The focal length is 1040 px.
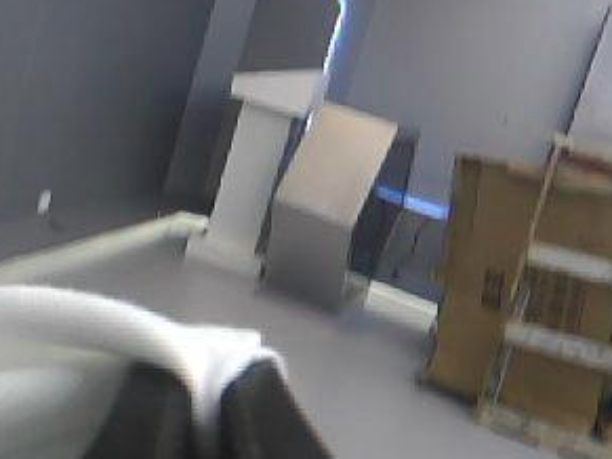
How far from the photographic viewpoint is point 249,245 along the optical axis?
495.6cm

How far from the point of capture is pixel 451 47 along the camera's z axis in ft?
17.432

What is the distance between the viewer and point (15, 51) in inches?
158.42

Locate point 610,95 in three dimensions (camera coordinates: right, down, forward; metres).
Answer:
(1.411, -0.631, 5.045)

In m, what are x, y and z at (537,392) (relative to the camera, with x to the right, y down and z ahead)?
(0.812, 0.574, 3.888)

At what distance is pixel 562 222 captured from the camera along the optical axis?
162.92 inches

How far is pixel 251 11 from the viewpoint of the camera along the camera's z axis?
5705 millimetres

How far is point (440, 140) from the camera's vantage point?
529.8 cm

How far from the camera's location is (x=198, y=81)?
18.993ft

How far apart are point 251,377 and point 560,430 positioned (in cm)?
388.7

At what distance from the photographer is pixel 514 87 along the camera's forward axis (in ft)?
17.099

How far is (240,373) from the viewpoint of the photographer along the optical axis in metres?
0.113

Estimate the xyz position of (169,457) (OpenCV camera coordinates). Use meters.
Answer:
(-0.012, 0.021, 0.095)
